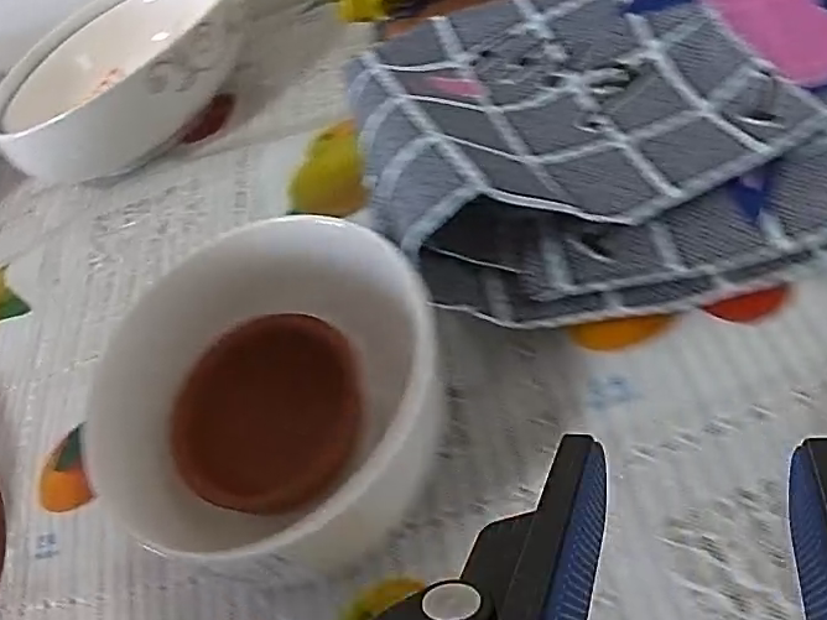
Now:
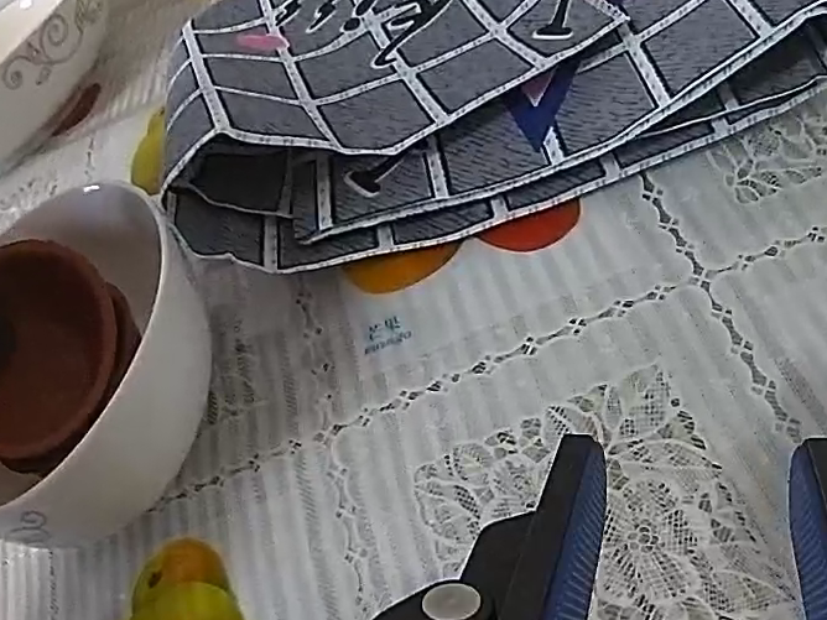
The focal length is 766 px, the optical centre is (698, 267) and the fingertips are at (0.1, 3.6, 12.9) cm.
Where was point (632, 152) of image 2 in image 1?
out of view
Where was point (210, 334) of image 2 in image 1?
[436, 382]
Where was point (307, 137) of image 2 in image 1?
[549, 200]
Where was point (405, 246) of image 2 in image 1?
[635, 311]
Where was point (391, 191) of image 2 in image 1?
[622, 257]
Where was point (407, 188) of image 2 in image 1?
[638, 256]
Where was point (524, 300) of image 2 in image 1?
[748, 369]
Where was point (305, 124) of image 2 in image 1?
[537, 184]
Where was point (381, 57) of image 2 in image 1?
[589, 119]
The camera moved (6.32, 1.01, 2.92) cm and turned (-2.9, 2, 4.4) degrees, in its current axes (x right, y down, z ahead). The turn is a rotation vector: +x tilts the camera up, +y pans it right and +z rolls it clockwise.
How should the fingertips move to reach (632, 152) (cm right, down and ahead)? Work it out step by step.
Same point in image 1: out of view, so can't triangulate
Depth ≈ 25.0 cm
Right of the camera = (x − centre x) × depth / focal length = (632 − 698) × 25.0 / 766 = -2.2 cm
Down from the camera = (y − centre y) × depth / focal length = (152 − 267) × 25.0 / 766 = -3.8 cm
Offset = (right, down, depth) − fingertips = (-2.2, -3.8, 25.0) − (0.1, 3.6, 12.9) = (-2.3, -7.4, 12.1) cm
Between the fingers? no
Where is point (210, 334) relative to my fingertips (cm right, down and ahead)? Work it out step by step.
Same point in image 1: (436, 382)
Lens distortion: too large to triangulate
Depth ≈ 19.9 cm
Right of the camera ≈ -14.9 cm
Down from the camera ≈ 2.1 cm
Offset = (right, down, depth) − fingertips = (-14.9, 2.1, 19.9) − (0.1, 3.6, 12.9) = (-15.0, -1.5, 7.0) cm
Between the fingers? no
